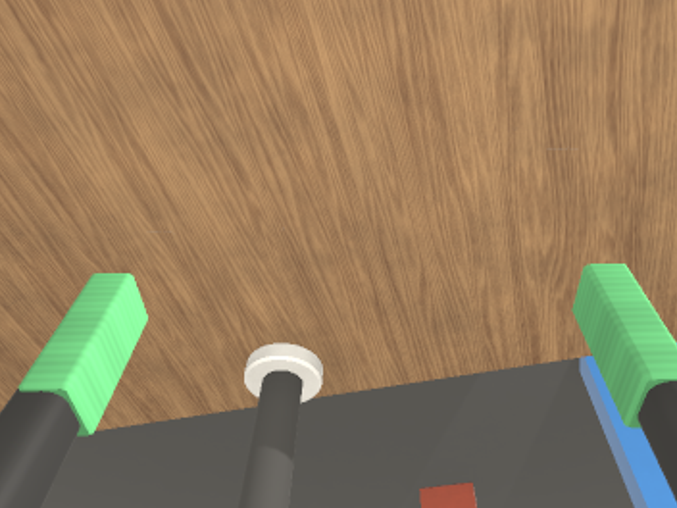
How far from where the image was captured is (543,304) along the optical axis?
0.548 metres

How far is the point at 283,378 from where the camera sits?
598 mm

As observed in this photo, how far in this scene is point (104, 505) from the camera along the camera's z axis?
2571mm

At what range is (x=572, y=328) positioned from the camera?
57.0 centimetres

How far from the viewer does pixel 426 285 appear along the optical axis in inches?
21.16

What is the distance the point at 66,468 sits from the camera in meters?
2.368

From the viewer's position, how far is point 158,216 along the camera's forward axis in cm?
49.4

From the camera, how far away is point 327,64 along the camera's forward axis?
0.386m

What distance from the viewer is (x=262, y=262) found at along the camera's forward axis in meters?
0.527
